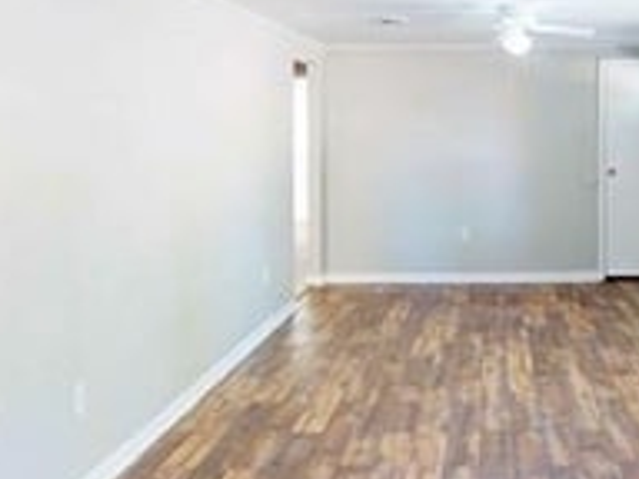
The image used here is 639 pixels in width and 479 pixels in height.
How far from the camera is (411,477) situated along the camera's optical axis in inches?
161

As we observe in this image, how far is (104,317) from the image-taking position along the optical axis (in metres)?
4.23

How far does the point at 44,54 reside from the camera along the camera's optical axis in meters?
3.62

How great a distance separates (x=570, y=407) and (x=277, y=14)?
309 cm

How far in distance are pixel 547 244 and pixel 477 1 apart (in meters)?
3.72

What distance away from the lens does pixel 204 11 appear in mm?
5295

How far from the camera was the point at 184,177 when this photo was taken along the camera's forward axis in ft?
16.7

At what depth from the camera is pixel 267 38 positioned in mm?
6558

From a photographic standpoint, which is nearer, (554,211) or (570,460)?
(570,460)

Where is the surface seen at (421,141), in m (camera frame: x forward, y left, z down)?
(8.60, -0.94, -0.88)

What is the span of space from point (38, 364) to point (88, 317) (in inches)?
15.4

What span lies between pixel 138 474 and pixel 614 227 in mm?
5474

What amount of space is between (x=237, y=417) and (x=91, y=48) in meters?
2.02

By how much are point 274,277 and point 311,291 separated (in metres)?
1.56

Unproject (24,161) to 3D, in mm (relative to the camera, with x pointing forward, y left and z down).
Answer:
(3531, 959, -281)

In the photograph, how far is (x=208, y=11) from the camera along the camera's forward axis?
211 inches

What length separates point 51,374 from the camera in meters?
3.81

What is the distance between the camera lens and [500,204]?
8.58 m

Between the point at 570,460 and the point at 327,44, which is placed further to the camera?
the point at 327,44

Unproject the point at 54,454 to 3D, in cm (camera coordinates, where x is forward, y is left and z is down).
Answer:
(385, 90, 75)
